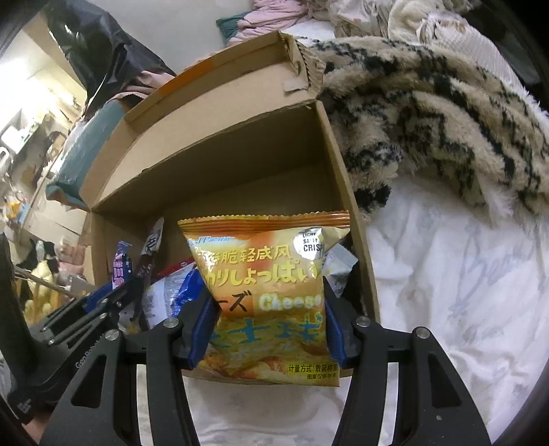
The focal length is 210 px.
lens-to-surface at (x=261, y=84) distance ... 173 mm.
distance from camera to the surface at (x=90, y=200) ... 204 mm.
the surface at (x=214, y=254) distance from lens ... 98 mm.
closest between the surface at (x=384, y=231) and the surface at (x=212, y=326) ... The surface at (x=212, y=326).
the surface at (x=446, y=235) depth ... 157 mm.
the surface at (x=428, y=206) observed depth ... 177 mm.
